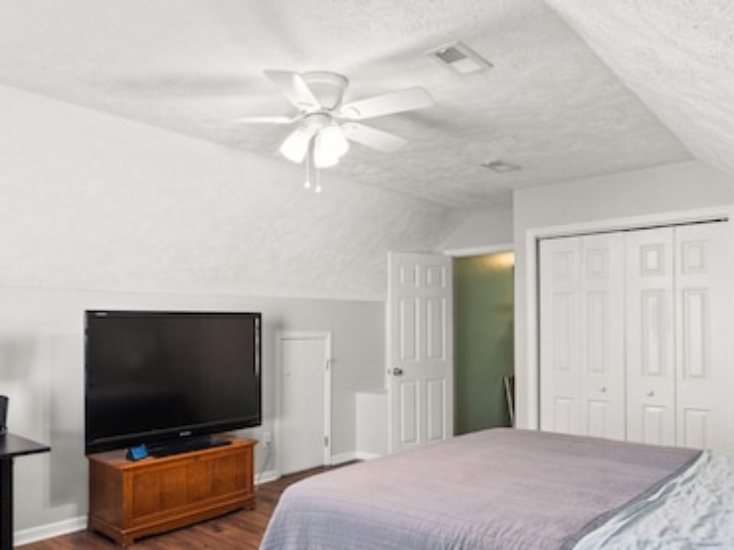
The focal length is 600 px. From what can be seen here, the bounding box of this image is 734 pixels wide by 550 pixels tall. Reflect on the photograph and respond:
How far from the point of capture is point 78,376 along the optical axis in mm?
3603

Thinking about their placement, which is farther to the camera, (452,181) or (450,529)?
(452,181)

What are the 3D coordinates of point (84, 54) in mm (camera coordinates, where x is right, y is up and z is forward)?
(-1211, 941, 2453)

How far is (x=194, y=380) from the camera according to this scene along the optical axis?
3984mm

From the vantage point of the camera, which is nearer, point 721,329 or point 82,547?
point 82,547

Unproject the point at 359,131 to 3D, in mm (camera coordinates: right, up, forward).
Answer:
(-54, 676, 2902)

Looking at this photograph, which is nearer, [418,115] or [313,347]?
[418,115]

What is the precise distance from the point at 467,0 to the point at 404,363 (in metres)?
4.00

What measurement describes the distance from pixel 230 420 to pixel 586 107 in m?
2.99

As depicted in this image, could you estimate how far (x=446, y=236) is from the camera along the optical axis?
6248mm

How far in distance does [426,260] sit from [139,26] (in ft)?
13.6

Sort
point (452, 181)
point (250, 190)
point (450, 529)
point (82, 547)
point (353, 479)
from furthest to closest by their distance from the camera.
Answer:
point (452, 181) > point (250, 190) > point (82, 547) > point (353, 479) > point (450, 529)

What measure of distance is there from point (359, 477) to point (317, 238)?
288cm

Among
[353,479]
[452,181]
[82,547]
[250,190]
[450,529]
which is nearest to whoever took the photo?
[450,529]

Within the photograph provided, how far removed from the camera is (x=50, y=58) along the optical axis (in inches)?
96.9

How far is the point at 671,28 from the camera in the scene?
174cm

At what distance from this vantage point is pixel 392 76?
2840 mm

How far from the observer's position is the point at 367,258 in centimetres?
558

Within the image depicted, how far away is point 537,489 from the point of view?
7.43ft

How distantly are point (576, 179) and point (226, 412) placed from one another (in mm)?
3229

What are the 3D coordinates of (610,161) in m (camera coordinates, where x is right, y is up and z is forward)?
(1.65, 0.77, 4.49)

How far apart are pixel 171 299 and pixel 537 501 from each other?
2.95m

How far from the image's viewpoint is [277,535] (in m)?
2.12
